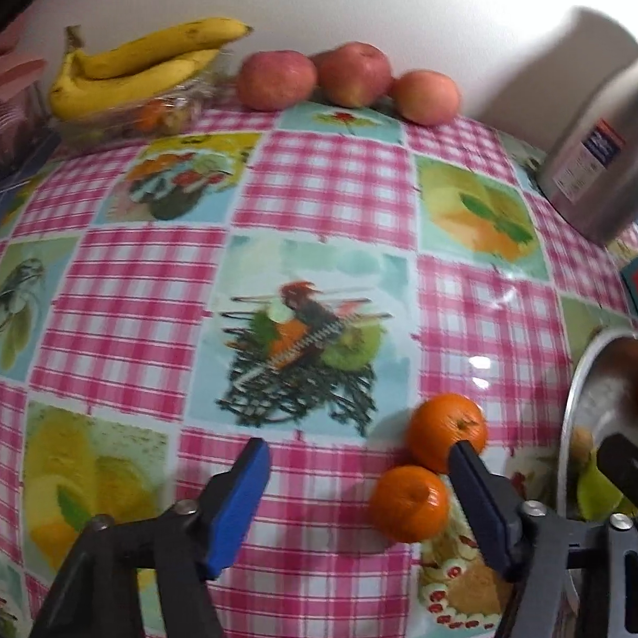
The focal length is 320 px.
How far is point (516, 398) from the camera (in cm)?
18.5
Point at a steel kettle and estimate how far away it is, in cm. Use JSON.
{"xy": [587, 180], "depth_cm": 22.0}
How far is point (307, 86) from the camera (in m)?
0.23
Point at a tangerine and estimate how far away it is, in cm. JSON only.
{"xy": [445, 419], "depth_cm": 13.8}
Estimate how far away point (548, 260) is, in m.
0.23
